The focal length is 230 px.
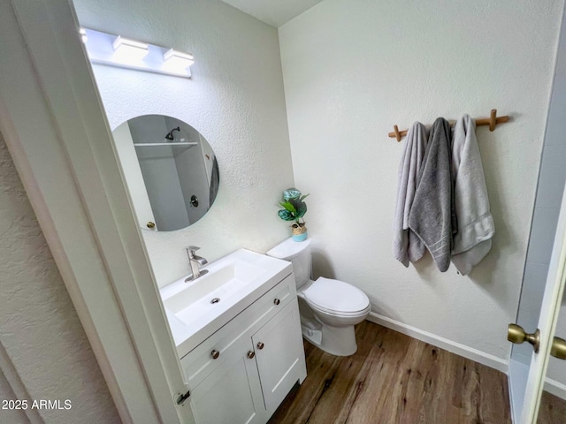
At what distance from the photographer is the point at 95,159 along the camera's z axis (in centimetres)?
37

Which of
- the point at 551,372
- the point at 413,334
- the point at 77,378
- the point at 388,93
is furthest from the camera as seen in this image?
the point at 413,334

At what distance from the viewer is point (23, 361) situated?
1.14 ft

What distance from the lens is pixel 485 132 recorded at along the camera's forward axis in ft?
3.94

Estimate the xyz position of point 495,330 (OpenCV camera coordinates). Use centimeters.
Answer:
(128, 72, 140)

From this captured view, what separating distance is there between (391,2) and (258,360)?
205 centimetres

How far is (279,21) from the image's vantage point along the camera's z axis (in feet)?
5.42

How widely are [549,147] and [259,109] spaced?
1571 millimetres

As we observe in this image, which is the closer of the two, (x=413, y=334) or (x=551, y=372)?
(x=551, y=372)

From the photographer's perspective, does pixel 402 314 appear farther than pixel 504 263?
Yes

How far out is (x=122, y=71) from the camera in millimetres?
1085

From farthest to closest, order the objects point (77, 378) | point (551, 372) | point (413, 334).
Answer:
point (413, 334), point (551, 372), point (77, 378)

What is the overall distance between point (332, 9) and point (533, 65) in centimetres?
110

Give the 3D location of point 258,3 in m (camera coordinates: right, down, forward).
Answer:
(-0.15, -1.31, 1.46)

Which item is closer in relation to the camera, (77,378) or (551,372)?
(77,378)

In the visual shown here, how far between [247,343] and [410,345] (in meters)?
1.29

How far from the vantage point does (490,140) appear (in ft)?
3.93

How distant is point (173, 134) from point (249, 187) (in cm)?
58

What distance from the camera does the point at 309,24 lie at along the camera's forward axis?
157 centimetres

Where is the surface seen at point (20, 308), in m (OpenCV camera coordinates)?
(-0.39, 0.14, 0.34)

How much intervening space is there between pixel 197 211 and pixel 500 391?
203 centimetres

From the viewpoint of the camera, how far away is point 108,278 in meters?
0.39

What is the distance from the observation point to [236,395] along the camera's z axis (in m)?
1.07
